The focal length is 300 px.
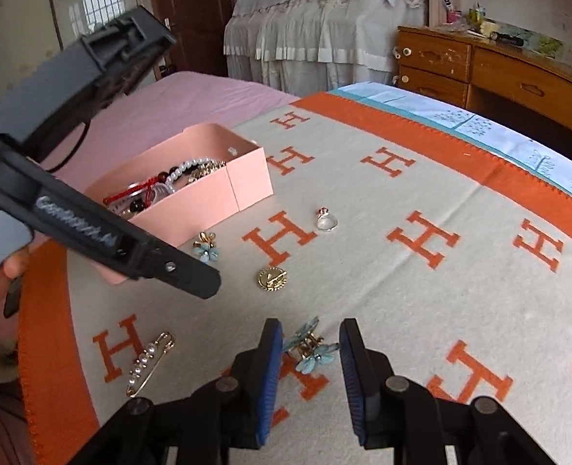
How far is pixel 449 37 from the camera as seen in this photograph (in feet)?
2.577

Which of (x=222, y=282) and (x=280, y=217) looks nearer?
(x=222, y=282)

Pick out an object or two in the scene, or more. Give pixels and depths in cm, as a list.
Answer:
- red stone [326, 220]: 23.8 cm
- wooden dresser [528, 85]: 63.4 cm
- gold round brooch [272, 278]: 19.9 cm
- blue flower clip [207, 248]: 22.0 cm
- pink sheet [163, 110]: 104.4 cm
- pearl safety pin [148, 362]: 16.6 cm

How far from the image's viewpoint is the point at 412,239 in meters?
0.209

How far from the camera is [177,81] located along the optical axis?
1445 mm

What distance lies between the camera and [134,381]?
15.5 centimetres

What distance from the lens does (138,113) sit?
3.703ft

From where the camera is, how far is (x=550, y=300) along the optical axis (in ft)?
0.473

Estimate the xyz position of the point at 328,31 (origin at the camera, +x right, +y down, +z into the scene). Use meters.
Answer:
(0.175, -0.944, 1.153)

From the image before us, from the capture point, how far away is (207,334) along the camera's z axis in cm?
17.9

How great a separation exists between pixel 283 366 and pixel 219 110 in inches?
34.68

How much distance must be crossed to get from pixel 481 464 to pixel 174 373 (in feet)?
0.555

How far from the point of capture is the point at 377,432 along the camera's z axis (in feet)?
0.199

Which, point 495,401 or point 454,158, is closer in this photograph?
point 495,401

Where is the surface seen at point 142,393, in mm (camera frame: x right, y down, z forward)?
(-93, 99, 152)

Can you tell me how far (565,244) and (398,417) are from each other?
0.245 m

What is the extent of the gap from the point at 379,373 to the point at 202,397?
0.052m

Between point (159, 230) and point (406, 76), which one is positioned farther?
point (406, 76)
